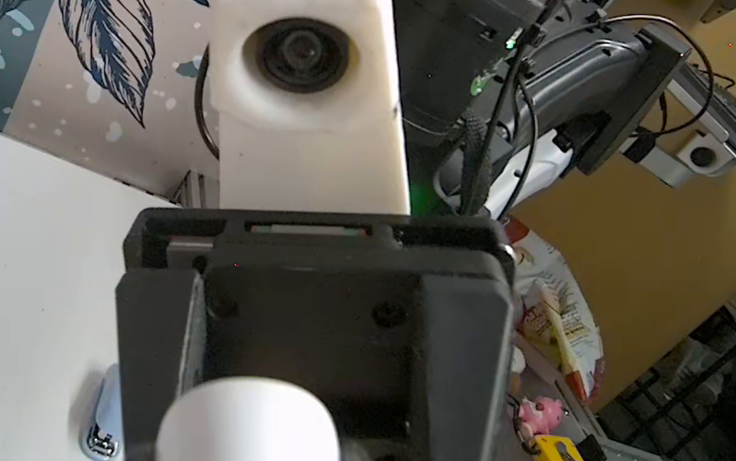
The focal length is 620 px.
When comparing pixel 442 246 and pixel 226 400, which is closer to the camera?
pixel 226 400

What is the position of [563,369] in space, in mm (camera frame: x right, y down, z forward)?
(234, 154, 897)

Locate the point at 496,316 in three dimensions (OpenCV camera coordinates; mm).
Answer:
(25, 16, 145)

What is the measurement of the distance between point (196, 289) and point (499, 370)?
66 mm

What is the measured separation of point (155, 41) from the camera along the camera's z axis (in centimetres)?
60.9

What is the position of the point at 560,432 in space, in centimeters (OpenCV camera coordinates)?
(21.2, 21.2, 84.2)

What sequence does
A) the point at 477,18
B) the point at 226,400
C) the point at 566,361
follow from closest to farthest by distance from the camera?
1. the point at 226,400
2. the point at 477,18
3. the point at 566,361

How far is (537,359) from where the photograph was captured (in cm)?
88.2

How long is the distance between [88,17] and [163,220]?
505mm

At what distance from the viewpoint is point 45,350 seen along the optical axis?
1.482ft

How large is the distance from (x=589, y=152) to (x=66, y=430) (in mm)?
409

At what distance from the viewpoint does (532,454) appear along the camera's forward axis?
0.78m

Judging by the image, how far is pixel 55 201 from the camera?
1.824ft

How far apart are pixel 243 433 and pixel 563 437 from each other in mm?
818

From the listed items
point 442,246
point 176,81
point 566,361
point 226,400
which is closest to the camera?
point 226,400

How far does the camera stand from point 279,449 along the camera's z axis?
0.08 m

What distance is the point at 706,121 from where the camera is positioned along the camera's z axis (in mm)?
622

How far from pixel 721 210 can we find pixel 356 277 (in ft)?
3.76

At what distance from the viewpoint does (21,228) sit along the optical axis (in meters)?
0.51

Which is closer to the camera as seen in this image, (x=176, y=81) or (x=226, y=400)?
(x=226, y=400)

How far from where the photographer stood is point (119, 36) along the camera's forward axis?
593 mm

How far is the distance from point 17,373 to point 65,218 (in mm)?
168
